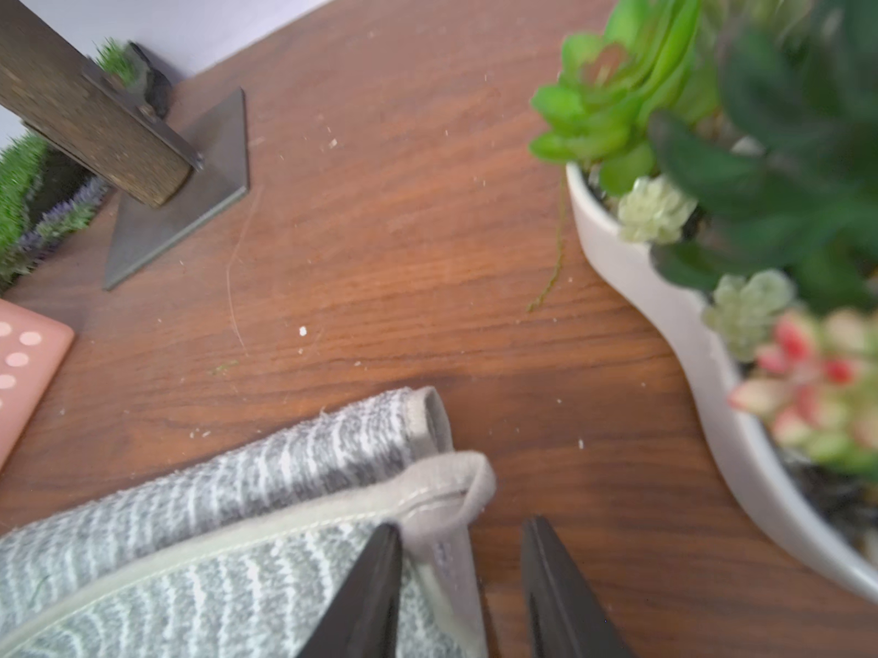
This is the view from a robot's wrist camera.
hand lateral shift for the potted succulent at (x=833, y=440) (cm; use signs: + is left) = -5.2
the potted succulent at (x=833, y=440) offset above or below gripper aim (wrist camera) (cm; use signs: + is up) = 5.4
